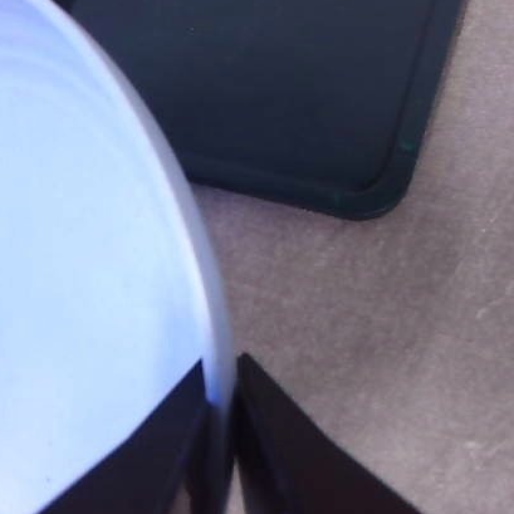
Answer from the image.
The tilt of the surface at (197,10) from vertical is 89 degrees.
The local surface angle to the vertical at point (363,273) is 90 degrees.
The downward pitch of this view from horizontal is 74 degrees.
